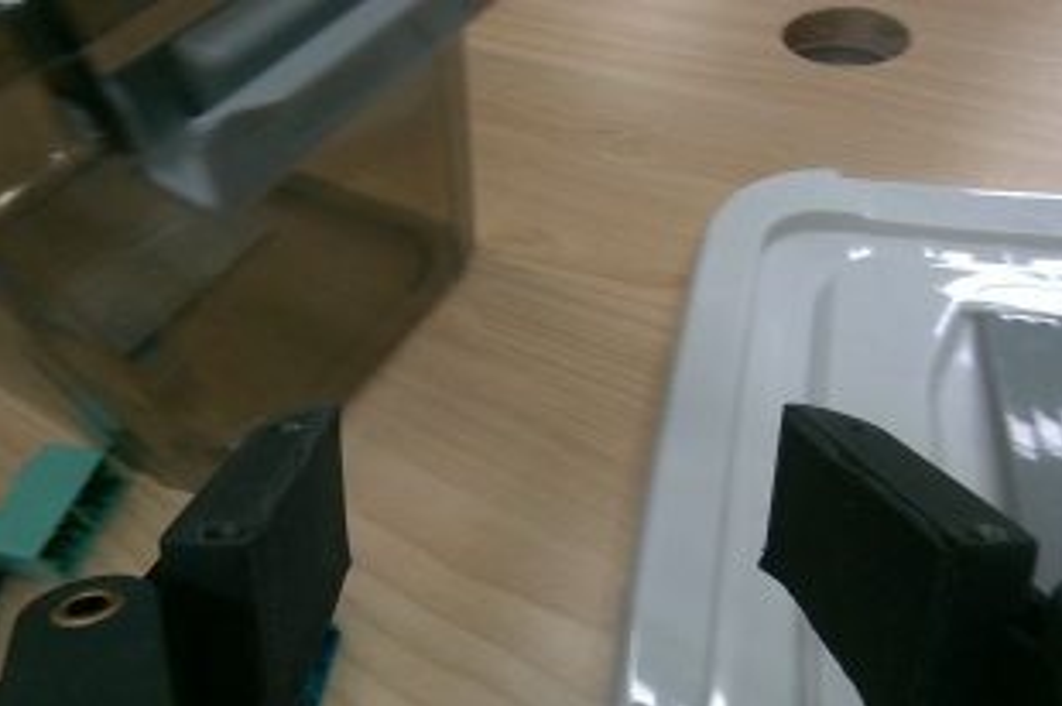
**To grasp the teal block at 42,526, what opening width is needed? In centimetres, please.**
About 3.4 cm, judging by the image.

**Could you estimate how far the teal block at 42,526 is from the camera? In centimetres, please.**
The depth is 18.1 cm.

